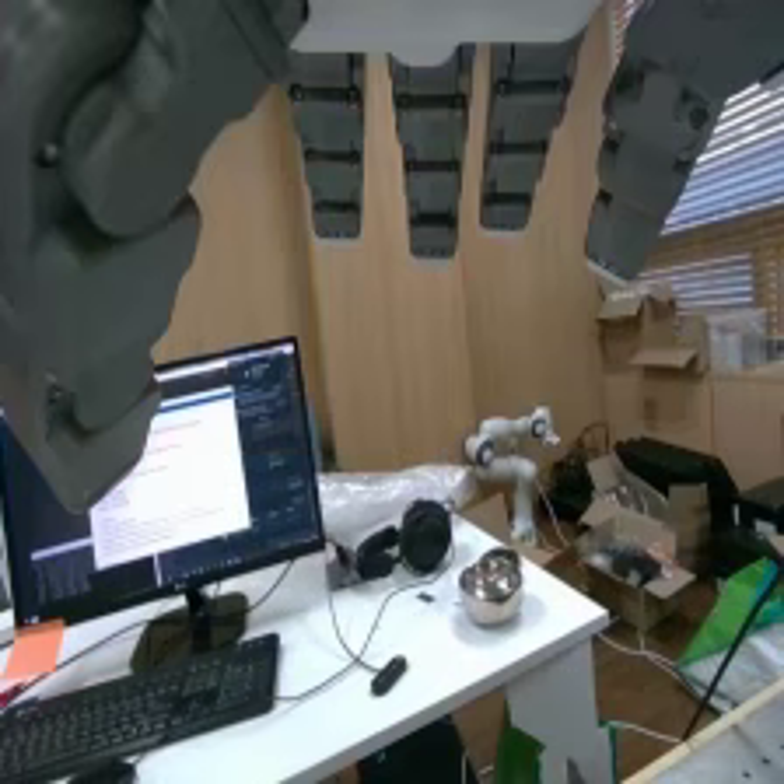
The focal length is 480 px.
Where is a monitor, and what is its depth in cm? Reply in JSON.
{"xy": [225, 484], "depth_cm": 91.9}
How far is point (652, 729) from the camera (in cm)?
151.7
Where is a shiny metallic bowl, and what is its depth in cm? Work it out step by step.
Location: (491, 589)
Edge pixels: (464, 593), (523, 583)
Span in the image = √((523 − 464)² + (593 − 583)²) = 60 px
Real span ≈ 9.9 cm
Depth = focal length × real span ÷ span in the image = 480 × 9.9 ÷ 60 = 79.2 cm
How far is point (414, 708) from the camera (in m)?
0.659
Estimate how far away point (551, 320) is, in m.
3.169
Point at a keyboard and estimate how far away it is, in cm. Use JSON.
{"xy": [134, 715], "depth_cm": 72.2}
